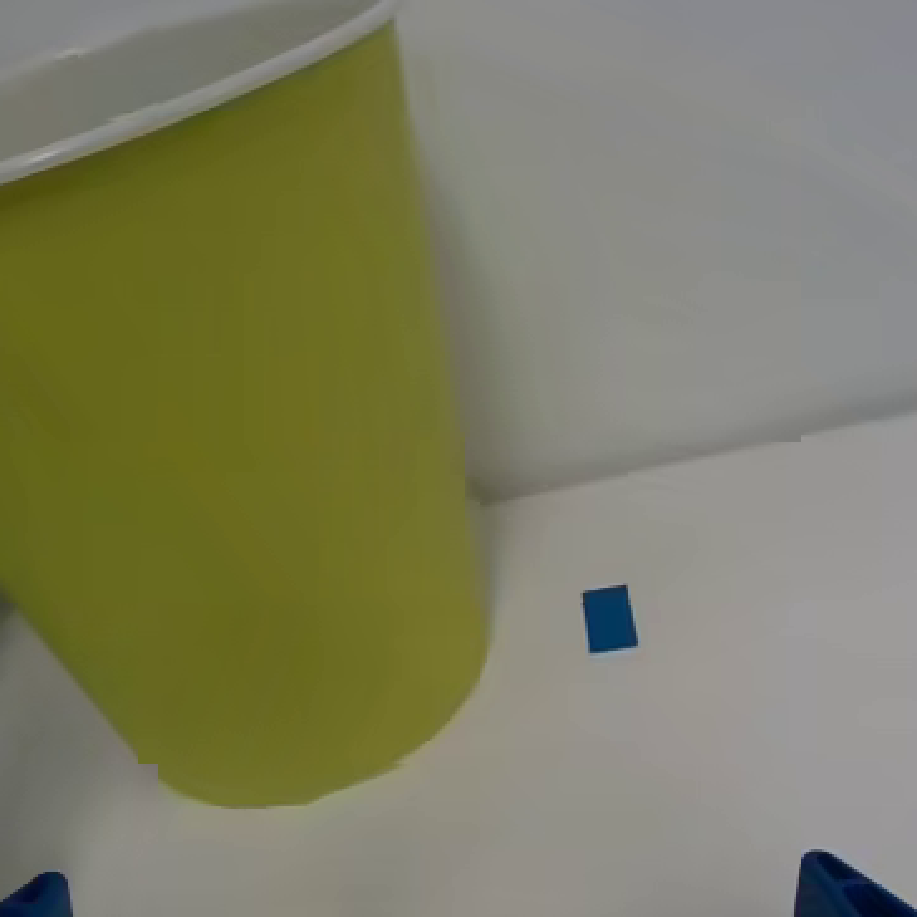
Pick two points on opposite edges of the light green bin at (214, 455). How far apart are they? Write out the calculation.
Actual span ≈ 28.4 cm
Opposite edges: (93, 49), (212, 803)
Span in the image = √((212 − 93)² + (803 − 49)²) = 763 px
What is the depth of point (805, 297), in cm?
43.0
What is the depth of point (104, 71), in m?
0.364
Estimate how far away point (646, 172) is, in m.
0.394
